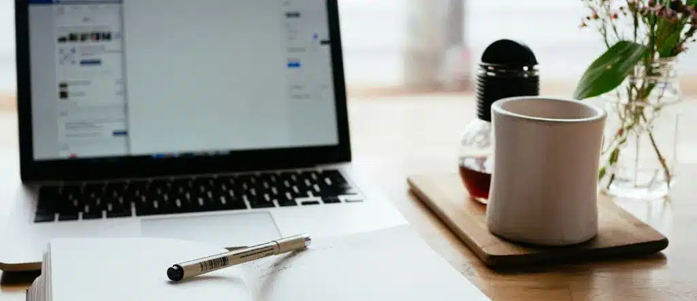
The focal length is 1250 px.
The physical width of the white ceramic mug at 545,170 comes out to eight centimetres.
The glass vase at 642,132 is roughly seven centimetres across.
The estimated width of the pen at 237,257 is one centimetre.
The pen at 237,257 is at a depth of ninety-three centimetres.
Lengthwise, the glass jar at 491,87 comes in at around fourteen centimetres.
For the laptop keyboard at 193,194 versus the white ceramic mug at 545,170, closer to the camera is the white ceramic mug.
